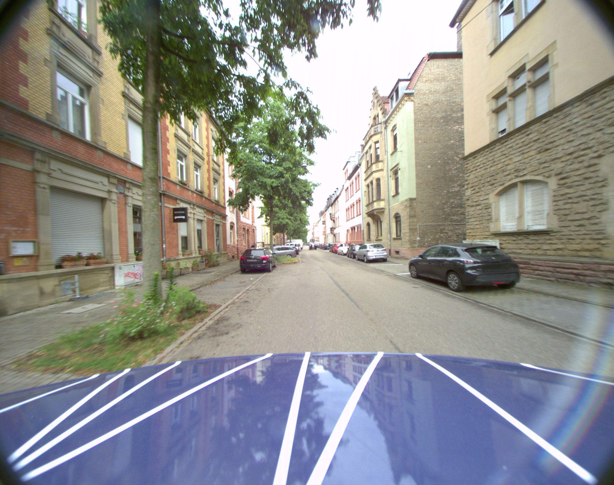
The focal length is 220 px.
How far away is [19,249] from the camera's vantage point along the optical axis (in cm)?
537

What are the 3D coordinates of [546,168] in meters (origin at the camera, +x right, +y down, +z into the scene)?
(7.60, -2.42, 6.87)

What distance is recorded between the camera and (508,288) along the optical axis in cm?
585

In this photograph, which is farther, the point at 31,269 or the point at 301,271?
the point at 301,271

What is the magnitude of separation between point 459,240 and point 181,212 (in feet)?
60.4

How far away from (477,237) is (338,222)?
1507 inches

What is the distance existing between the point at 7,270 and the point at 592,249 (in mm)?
14968

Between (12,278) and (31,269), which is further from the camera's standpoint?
(31,269)

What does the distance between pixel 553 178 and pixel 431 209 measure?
918 centimetres

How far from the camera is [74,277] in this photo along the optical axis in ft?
21.6

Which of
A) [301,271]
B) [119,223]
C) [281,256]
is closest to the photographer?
[119,223]

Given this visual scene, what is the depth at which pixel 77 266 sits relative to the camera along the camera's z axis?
6680 millimetres

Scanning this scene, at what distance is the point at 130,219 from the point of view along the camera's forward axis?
29.0 ft

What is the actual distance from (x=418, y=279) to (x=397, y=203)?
10.6 m

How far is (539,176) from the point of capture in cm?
705

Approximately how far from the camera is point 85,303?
6525mm

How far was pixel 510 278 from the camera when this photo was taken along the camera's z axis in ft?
19.1

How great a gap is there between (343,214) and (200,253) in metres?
35.2

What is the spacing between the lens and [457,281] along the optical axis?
6.50 m

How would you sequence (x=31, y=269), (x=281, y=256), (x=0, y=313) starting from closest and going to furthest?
(x=0, y=313), (x=31, y=269), (x=281, y=256)

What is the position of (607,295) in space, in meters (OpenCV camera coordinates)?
(7.70, 1.29, 5.54)

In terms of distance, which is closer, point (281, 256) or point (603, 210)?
point (603, 210)

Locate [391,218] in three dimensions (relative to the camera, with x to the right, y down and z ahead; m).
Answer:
(7.40, -2.32, 19.16)
